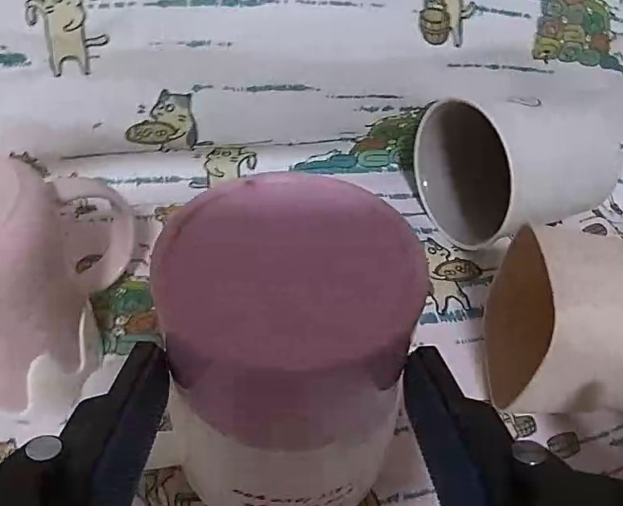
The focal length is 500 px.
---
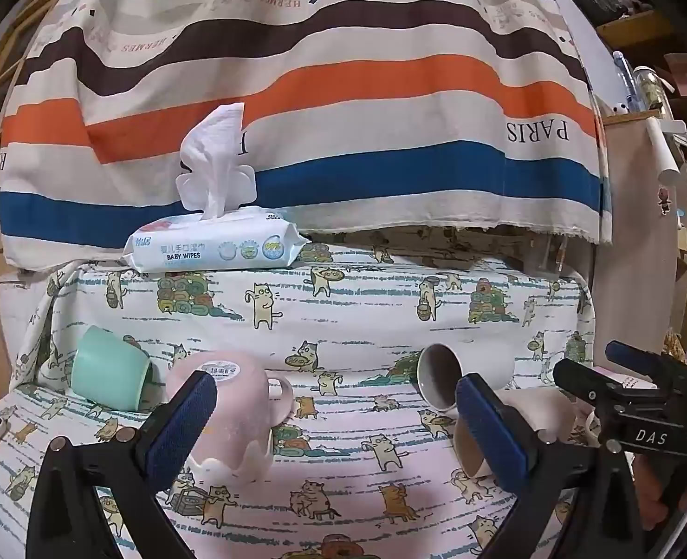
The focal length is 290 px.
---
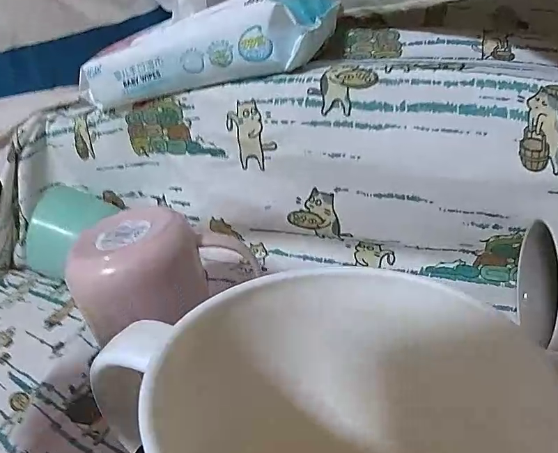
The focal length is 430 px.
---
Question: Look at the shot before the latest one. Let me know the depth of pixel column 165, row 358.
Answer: 0.303 m

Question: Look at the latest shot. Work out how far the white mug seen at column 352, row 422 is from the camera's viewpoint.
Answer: 0.119 m

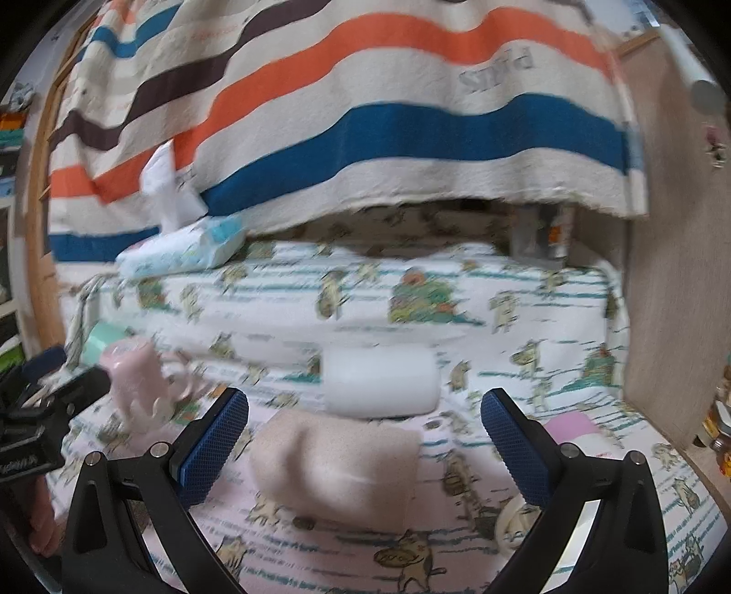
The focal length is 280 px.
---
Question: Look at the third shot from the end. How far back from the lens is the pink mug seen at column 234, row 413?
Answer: 0.171 m

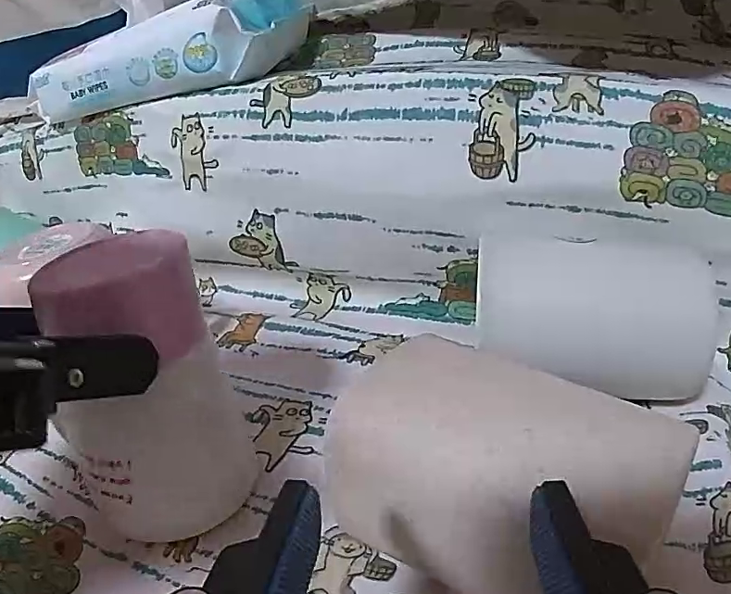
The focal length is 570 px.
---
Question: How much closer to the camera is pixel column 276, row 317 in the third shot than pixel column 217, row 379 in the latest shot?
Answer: 0.097 m

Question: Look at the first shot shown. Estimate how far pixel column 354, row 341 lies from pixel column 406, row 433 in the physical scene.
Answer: 0.118 m

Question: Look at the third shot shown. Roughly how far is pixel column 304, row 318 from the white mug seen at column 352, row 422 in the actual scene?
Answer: 0.038 m

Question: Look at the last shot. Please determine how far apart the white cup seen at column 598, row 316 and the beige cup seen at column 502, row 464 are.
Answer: 0.112 m

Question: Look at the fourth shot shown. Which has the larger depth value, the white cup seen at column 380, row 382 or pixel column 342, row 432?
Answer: the white cup seen at column 380, row 382

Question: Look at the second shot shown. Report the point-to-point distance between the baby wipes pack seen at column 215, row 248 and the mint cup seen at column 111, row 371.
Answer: 0.188 m

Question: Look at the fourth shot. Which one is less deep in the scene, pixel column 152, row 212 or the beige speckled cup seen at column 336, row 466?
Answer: the beige speckled cup seen at column 336, row 466

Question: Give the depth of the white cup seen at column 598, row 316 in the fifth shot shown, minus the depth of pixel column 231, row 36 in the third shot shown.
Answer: -0.054 m

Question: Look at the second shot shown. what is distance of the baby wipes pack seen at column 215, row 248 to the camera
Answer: 0.285 m

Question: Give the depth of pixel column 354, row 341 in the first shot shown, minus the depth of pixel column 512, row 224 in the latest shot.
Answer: -0.198 m

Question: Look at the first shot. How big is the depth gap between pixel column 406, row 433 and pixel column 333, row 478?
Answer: 0.068 m

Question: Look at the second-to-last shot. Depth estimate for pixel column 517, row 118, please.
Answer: 0.216 m

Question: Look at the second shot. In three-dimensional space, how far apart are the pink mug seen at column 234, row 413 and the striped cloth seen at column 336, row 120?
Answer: 0.357 m

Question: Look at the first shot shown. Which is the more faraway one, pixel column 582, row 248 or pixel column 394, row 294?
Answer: pixel column 582, row 248

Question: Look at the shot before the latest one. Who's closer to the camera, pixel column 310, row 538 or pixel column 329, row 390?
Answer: pixel column 310, row 538

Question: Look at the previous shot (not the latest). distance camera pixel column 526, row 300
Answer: 0.296 m

